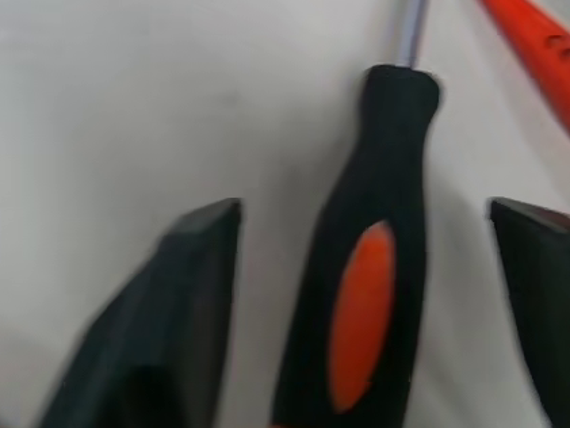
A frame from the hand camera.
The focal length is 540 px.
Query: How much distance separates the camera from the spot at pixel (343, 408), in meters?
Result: 0.087 meters
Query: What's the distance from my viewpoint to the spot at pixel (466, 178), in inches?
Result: 4.3 inches
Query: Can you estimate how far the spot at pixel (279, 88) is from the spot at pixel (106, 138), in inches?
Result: 1.5 inches
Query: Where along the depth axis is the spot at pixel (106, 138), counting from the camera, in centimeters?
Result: 11.4 centimeters
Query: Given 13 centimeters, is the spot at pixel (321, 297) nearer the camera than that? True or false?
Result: true
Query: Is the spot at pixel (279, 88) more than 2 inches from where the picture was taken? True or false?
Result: true
